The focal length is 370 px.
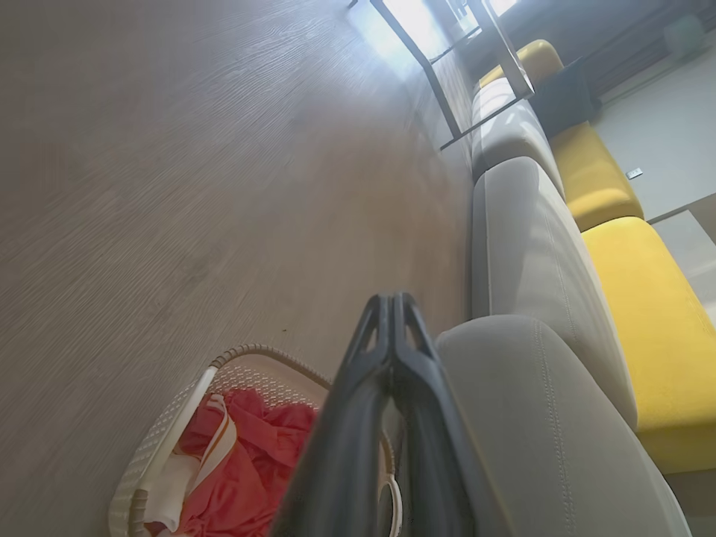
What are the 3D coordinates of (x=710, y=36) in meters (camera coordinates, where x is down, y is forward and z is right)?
(-2.168, 2.841, 3.263)

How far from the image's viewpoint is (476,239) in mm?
1441

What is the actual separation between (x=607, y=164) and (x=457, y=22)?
1.781 metres

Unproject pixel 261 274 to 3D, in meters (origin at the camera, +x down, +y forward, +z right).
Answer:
(0.010, 0.684, -0.173)

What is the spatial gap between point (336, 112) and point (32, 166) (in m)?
0.800

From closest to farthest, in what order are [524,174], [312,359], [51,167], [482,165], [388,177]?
1. [51,167]
2. [312,359]
3. [388,177]
4. [524,174]
5. [482,165]

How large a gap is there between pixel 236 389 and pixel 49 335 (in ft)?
0.694

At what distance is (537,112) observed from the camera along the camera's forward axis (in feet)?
8.757

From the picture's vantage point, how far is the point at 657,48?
299.2cm

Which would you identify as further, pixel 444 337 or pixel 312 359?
pixel 444 337

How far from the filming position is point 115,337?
1.590 feet

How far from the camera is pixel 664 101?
268.4cm

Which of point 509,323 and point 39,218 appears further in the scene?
point 509,323

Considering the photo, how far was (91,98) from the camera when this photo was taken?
1.924 feet

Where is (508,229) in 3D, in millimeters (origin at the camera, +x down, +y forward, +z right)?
(-148, 1307, 560)

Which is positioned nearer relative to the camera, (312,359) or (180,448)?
(180,448)

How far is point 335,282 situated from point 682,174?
2.603 m

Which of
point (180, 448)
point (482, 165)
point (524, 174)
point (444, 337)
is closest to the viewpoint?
point (180, 448)

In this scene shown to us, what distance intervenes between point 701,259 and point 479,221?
145.8cm

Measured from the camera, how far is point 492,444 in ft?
1.817

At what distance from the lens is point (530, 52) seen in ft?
8.577

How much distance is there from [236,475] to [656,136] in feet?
11.191

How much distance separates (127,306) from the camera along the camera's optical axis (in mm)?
509
